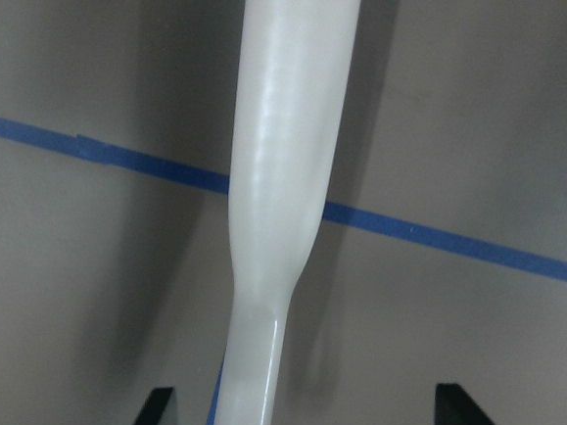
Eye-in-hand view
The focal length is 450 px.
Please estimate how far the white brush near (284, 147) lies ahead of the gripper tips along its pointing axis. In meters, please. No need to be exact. ~0.01 meters
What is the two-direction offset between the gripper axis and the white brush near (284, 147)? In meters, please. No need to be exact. left: 0.01 meters / up: 0.09 meters
